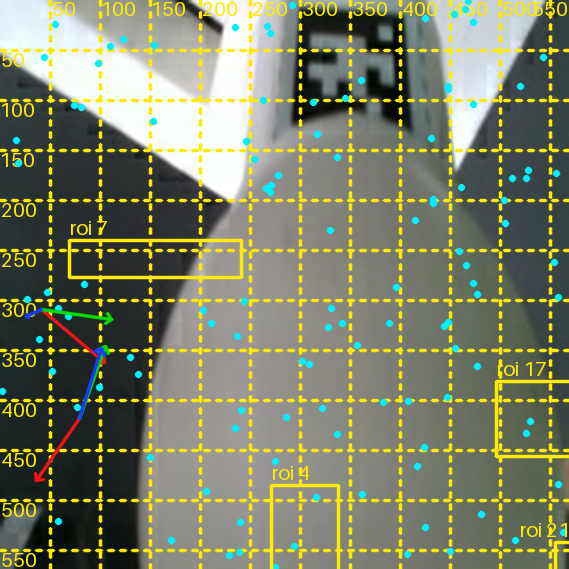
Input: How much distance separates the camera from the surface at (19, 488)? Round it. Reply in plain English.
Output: The distance from the camera to the surface at (19, 488) is 14 inches.
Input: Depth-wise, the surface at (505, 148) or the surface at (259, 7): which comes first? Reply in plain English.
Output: When the surface at (505, 148) and the surface at (259, 7) are compared by distance to the camera, the closer is the surface at (259, 7).
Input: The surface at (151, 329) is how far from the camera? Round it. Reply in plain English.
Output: The camera is separated from the surface at (151, 329) by 10 inches.
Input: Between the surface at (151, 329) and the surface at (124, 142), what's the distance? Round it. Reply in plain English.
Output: The direct distance between the surface at (151, 329) and the surface at (124, 142) works out to 3 inches.
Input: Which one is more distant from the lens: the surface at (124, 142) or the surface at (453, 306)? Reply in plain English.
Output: Between the surface at (453, 306) and the surface at (124, 142), the one that lies farther from the camera is the surface at (124, 142).
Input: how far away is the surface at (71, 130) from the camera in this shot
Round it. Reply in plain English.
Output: The estimated depth of the surface at (71, 130) from the camera is 8 inches.
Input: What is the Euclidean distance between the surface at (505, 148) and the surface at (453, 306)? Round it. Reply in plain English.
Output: The actual distance between the surface at (505, 148) and the surface at (453, 306) is close to 7 inches.
